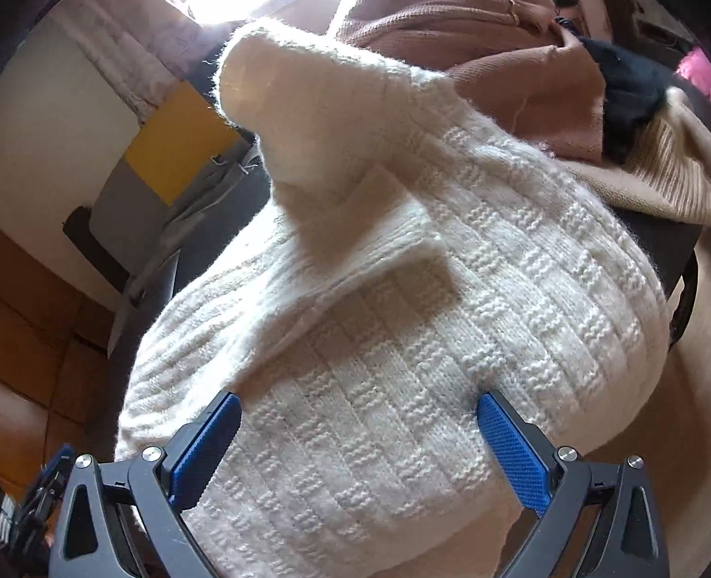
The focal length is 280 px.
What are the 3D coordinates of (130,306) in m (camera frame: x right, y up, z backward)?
(-0.831, -0.051, -0.805)

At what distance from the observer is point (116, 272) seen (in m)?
0.922

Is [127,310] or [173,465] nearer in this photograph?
[173,465]

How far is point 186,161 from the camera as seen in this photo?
802 mm

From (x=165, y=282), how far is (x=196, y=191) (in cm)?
50.0

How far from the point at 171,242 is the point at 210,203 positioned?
18.6 centimetres

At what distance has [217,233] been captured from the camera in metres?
0.392

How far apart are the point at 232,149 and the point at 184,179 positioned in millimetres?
226

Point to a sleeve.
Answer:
(322, 137)

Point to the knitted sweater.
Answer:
(404, 354)

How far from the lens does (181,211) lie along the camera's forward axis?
2.551 feet

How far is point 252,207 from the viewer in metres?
0.360

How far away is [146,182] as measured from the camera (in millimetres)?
787

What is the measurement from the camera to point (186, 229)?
2.402 ft

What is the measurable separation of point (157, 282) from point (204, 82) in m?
0.749

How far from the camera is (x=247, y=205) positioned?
37.2 centimetres

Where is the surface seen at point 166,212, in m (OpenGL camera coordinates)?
(-0.698, 0.292, -0.860)
